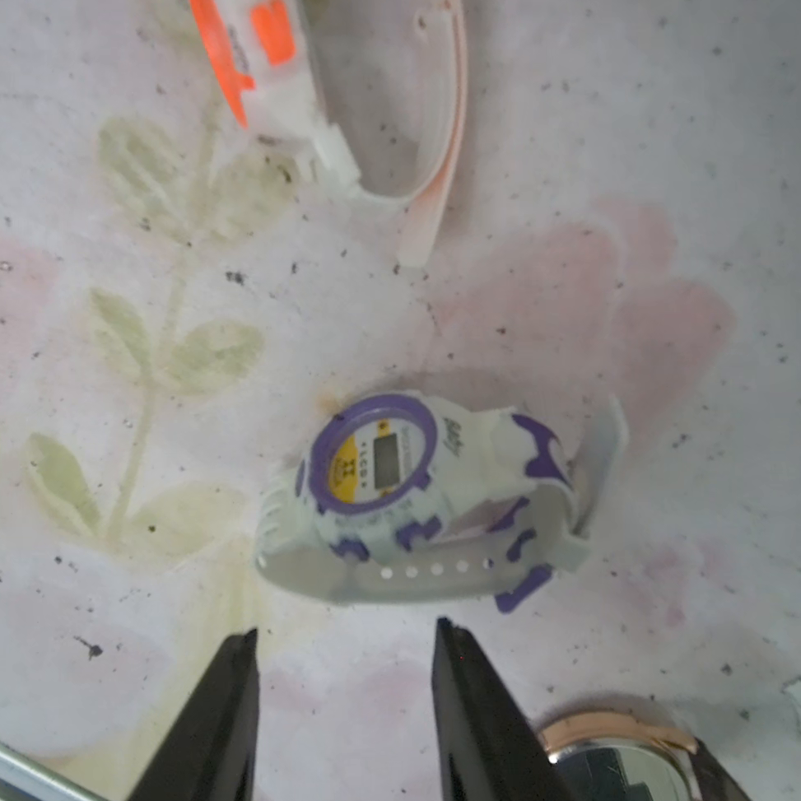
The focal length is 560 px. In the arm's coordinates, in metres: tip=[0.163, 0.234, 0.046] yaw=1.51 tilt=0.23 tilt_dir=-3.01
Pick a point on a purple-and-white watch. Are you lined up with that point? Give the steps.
Purple-and-white watch: at (374, 463)
Going straight down, the gripper lands at: (350, 540)
Offset right in the image ≈ 0.005 m
Offset up in the image ≈ 0.028 m
Image right, in the arm's axes = (cos(yaw), sin(yaw)) = (cos(1.51), sin(1.51)) = (0.061, 0.998)
Image up, in the arm's axes = (-sin(yaw), cos(yaw)) = (-0.998, 0.061)
Move = offset right × image right + offset up × image up = 0.005 × (0.061, 0.998) + 0.028 × (-0.998, 0.061) = (-0.028, 0.007) m
Target = tip + move = (0.163, 0.234) + (-0.028, 0.007) = (0.135, 0.241) m
Distance to move = √((-0.028)² + 0.007²) = 0.029 m
Lined up (within 0.02 m)? 0.029 ≥ 0.02, so no
